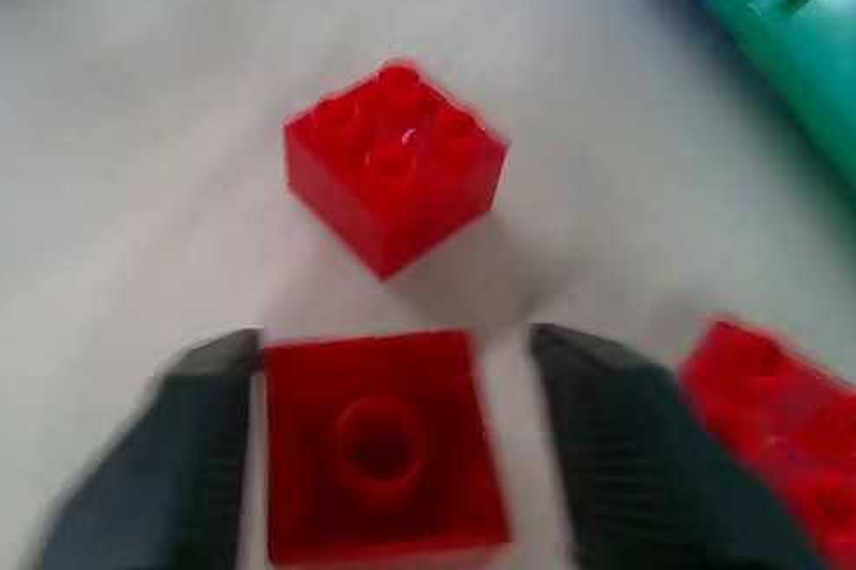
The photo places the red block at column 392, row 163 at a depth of 12.8 centimeters.
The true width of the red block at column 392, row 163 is 3.8 centimeters.
